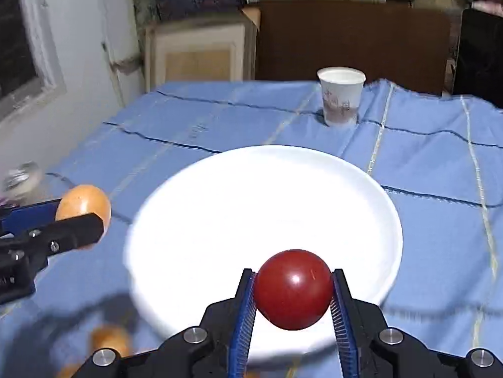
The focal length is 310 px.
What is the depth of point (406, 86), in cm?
117.8
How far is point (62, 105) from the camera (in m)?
1.062
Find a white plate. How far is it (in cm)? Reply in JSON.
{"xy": [241, 205], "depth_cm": 33.8}
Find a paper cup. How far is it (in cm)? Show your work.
Position in the image: (343, 84)
Edges: (322, 98), (361, 93)
Size in the image = sqrt((361 - 322)^2 + (98 - 93)^2) = 39 px
Actual size: about 5.9 cm
Depth = focal length * actual size / size in the image = 310 * 5.9 / 39 = 46.9 cm
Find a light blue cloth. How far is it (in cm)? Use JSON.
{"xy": [501, 235], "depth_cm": 27.9}
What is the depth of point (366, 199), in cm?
31.1
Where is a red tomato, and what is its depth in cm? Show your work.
Position in the image: (293, 287)
Edges: (265, 317), (322, 260)
Size in the image = sqrt((322 - 265)^2 + (317 - 260)^2) = 81 px
Actual size: about 3.0 cm
Depth = focal length * actual size / size in the image = 310 * 3.0 / 81 = 11.5 cm
